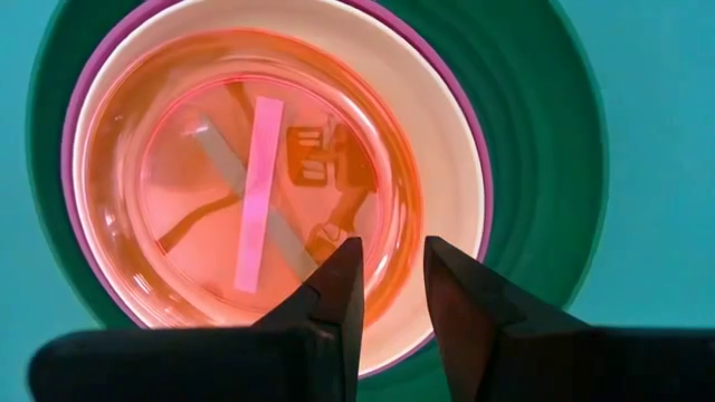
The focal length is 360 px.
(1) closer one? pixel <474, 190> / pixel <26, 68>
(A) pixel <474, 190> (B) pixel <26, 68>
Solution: A
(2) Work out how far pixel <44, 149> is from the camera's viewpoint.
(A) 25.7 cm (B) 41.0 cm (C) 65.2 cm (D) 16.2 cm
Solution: D
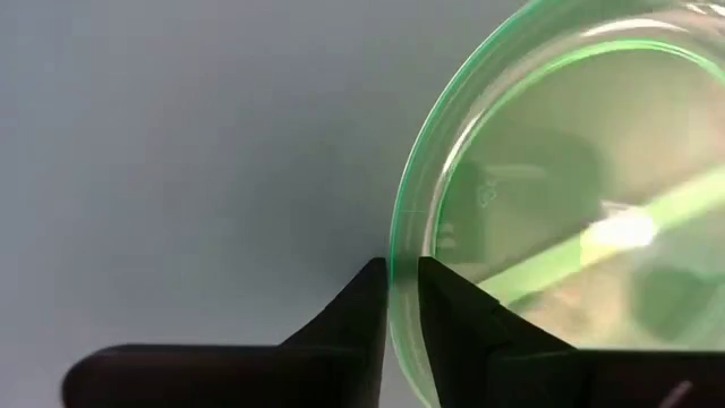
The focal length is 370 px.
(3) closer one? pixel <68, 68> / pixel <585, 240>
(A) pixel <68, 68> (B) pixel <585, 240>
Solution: A
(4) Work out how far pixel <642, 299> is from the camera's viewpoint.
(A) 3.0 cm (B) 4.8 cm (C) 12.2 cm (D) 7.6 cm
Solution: C
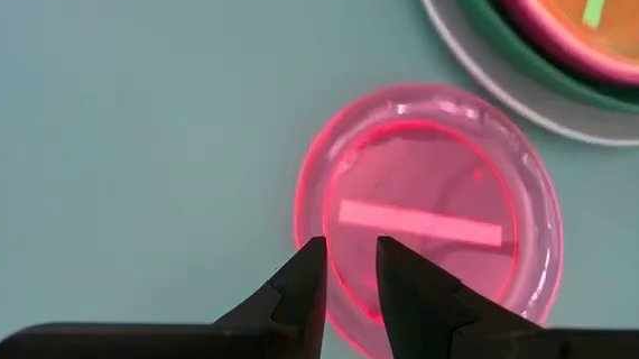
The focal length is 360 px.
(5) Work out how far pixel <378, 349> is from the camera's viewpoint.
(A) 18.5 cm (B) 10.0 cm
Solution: A
